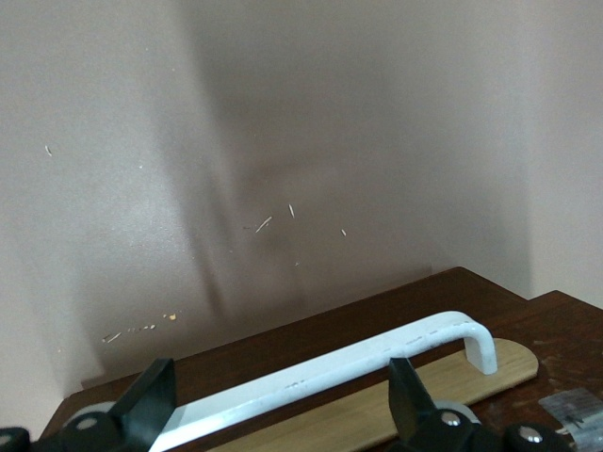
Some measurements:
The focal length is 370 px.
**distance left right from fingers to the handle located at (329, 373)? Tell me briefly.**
21 mm to the right, approximately.

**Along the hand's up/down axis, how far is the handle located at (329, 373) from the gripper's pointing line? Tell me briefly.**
Approximately 1 mm down.

